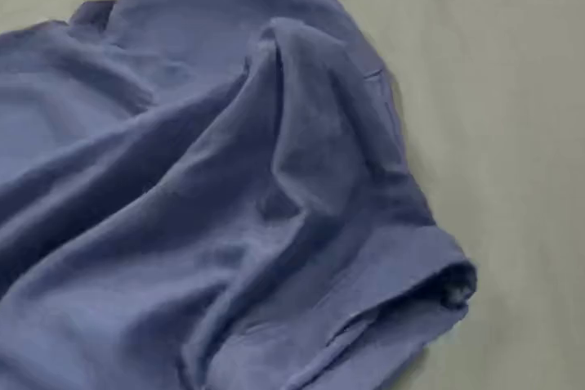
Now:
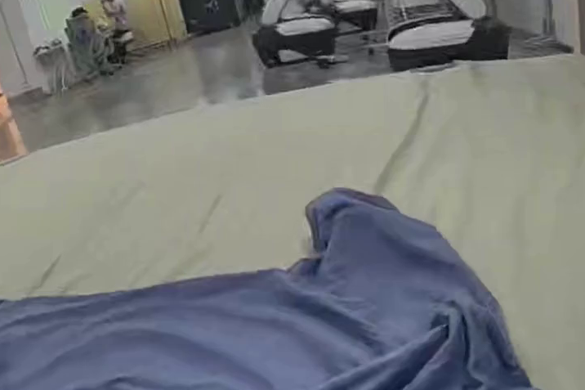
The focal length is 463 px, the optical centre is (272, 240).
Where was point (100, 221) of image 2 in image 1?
out of view
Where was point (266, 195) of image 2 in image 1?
out of view
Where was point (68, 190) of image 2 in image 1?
out of view
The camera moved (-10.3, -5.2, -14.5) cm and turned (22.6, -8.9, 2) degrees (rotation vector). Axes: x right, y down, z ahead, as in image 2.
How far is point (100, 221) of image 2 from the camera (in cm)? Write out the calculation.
In image 1: out of view, so can't triangulate
Depth by eye ~ 70.5 cm
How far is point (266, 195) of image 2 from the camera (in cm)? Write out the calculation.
In image 1: out of view, so can't triangulate
Depth by eye ~ 65.5 cm
